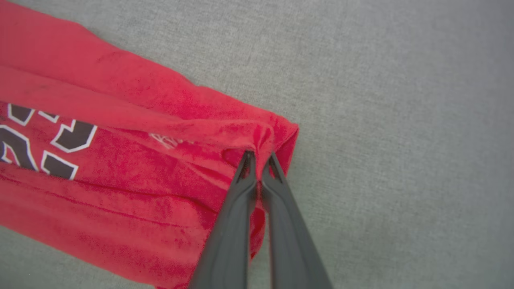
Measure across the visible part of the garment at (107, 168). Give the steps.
Physical size: about 15.4 cm
Edge pixels: (71, 254), (153, 62)
Apparent size = sqrt((153 - 71)^2 + (254 - 62)^2) = 209 px
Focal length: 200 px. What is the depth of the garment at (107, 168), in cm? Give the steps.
Distance from the camera = focal length * physical size / apparent size = 200 * 15.4 / 209 = 14.7 cm
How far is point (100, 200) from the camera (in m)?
0.138
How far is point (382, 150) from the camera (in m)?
0.158
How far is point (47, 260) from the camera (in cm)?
14.3
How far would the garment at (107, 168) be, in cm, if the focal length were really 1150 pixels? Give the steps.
Distance from the camera = focal length * physical size / apparent size = 1150 * 15.4 / 209 = 84.7 cm
